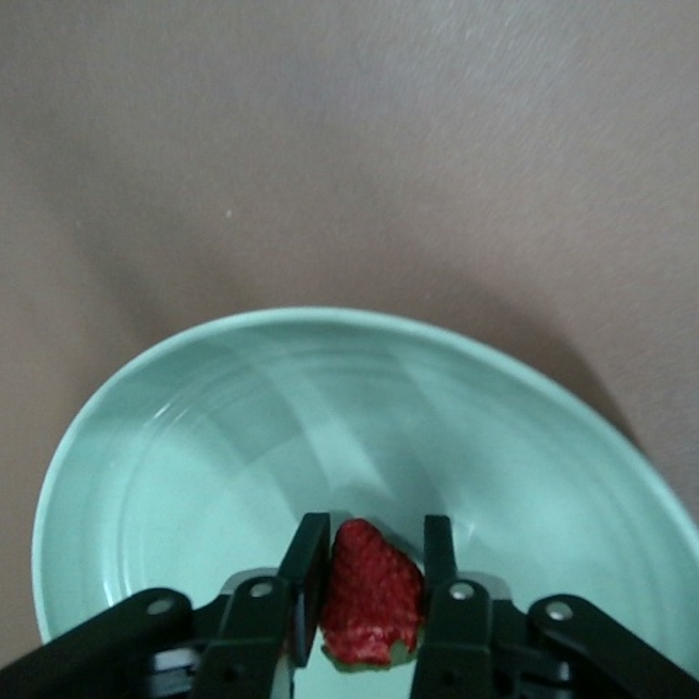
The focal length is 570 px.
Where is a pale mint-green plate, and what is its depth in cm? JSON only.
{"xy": [262, 418], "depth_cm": 15.9}
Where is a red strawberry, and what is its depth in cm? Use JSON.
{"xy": [372, 610], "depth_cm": 13.8}
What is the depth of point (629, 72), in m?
0.125
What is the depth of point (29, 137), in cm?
16.5
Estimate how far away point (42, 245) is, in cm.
17.3
